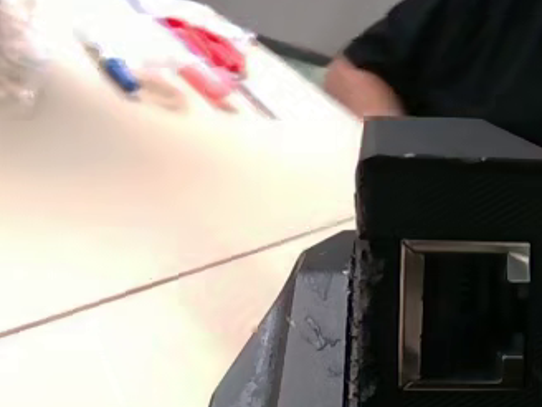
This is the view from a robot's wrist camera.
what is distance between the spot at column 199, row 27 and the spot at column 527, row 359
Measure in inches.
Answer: 24.4 inches
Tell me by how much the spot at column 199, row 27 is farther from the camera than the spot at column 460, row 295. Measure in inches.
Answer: 22.9 inches
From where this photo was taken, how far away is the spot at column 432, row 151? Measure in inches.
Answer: 2.5 inches
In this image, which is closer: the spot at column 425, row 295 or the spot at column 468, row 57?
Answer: The spot at column 425, row 295
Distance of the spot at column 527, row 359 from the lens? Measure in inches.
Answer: 2.4 inches
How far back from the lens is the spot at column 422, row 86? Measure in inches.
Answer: 35.1 inches
